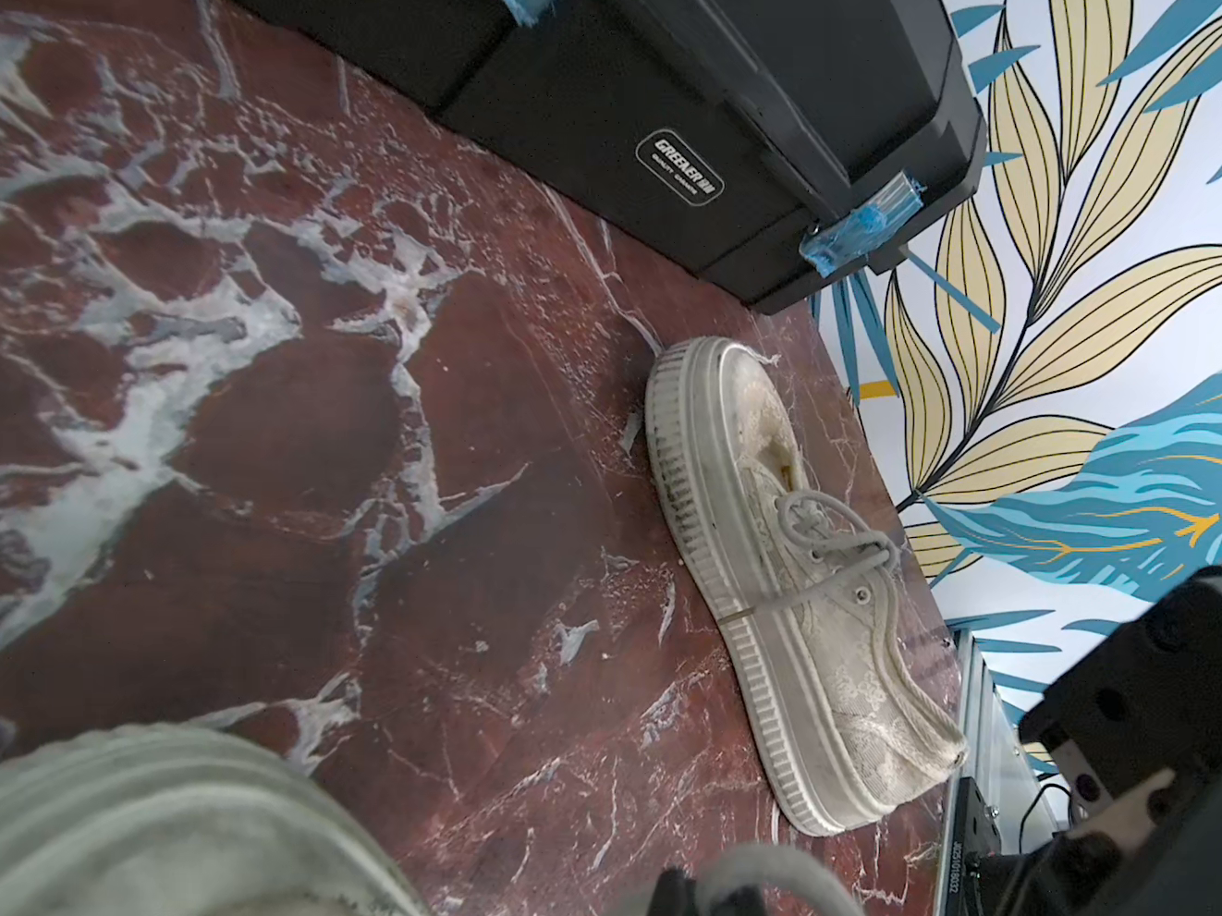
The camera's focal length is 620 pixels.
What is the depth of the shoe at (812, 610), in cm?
28.6
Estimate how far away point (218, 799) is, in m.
0.102
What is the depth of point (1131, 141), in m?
0.510
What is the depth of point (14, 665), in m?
0.122
